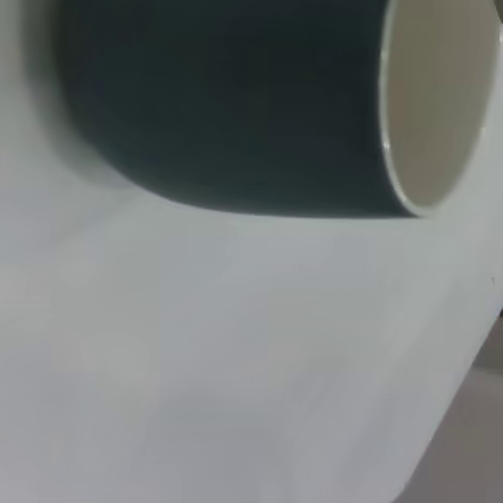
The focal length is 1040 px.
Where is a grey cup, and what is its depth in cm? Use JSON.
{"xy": [237, 26], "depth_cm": 22.7}
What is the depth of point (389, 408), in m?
0.508
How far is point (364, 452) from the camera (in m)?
0.485
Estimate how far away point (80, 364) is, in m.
0.288
